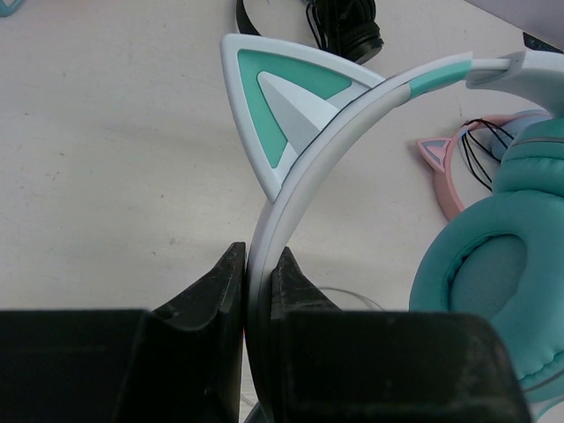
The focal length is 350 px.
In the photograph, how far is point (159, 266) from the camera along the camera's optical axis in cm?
31.5

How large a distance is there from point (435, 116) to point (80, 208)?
46.0 cm

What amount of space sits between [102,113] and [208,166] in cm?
11.2

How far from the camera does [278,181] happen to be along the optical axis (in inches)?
4.31

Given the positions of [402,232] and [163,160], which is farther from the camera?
[402,232]

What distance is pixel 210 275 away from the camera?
0.349 ft

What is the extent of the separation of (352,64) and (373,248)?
1.032ft

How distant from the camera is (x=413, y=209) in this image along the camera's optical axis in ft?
1.419

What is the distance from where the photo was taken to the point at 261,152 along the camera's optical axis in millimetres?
108

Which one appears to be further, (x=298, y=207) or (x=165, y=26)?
(x=165, y=26)

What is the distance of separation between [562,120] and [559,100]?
0.033 ft

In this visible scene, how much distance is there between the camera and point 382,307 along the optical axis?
0.382m

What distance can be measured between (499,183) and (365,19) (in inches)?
12.75

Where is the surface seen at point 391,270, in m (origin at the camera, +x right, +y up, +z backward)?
(0.134, -0.064, -0.399)

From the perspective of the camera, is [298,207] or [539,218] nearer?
[298,207]

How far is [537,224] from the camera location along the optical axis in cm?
13.8

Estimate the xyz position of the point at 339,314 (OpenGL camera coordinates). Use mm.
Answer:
(6, -10, -34)

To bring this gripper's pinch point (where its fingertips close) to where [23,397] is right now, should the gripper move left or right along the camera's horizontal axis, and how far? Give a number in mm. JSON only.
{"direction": "left", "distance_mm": 16}

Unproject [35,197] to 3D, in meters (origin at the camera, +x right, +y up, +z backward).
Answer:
(-0.206, 0.015, -0.295)

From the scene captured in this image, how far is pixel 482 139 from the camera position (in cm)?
49.9

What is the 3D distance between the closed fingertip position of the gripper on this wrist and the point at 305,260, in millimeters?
221

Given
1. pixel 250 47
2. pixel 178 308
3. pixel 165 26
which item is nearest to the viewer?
pixel 178 308

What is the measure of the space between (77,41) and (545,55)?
38.4cm

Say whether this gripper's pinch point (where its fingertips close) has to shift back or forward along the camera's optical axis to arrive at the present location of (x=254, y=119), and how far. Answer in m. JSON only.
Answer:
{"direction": "back", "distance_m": 0.042}

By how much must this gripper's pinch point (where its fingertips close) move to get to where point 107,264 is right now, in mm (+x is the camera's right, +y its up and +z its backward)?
(-142, -27, -151)

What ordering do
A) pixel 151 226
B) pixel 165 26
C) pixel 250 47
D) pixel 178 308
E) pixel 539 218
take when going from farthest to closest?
pixel 165 26 > pixel 151 226 > pixel 539 218 > pixel 250 47 > pixel 178 308

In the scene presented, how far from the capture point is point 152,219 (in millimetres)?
323
